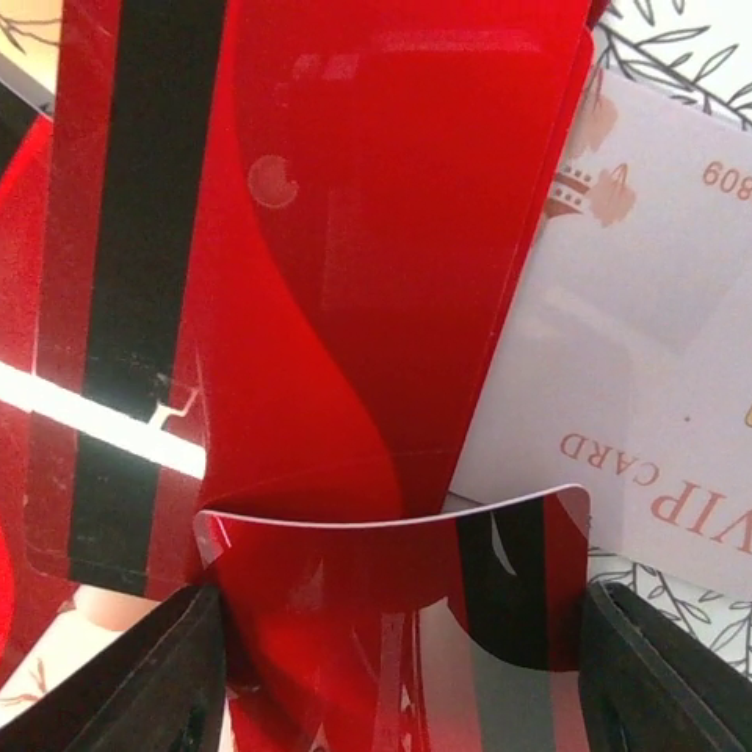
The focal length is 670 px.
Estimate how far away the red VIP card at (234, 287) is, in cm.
8.2
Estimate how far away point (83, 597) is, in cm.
9.7
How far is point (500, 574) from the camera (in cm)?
8.7
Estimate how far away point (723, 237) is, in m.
0.08
